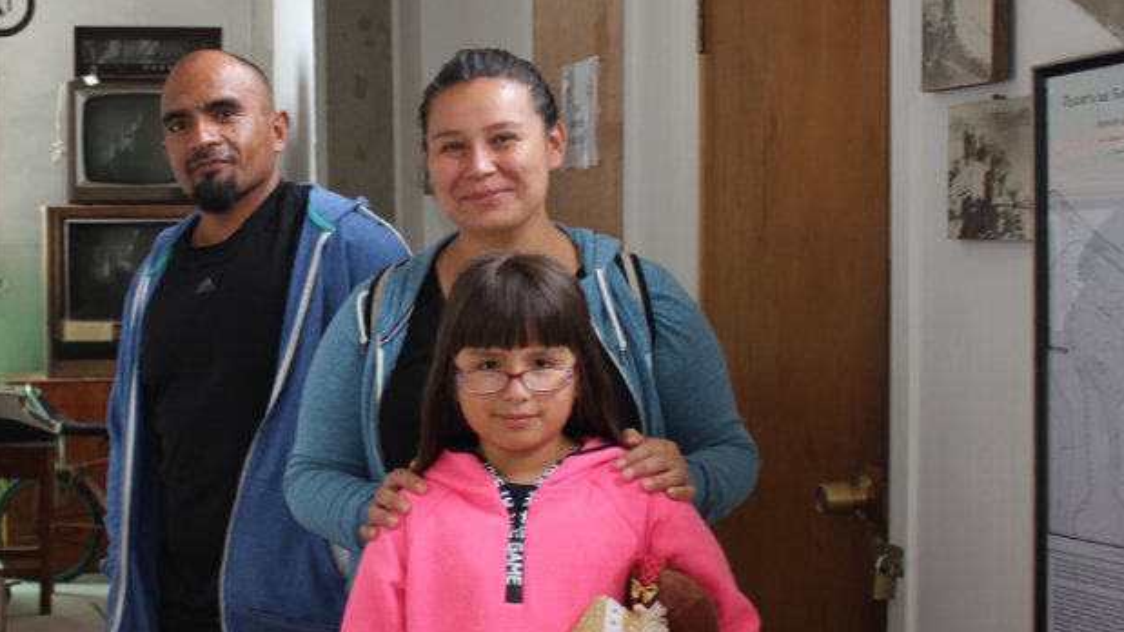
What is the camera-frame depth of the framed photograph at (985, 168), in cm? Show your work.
Edges: (995, 97), (995, 240)
True size across the line of sight: about 18.2 cm
Apparent size = 240 - 97 = 143 px
Focal length: about 1330 px
Depth = focal length * true size / apparent size = 1330 * 18.2 / 143 = 169.3 cm
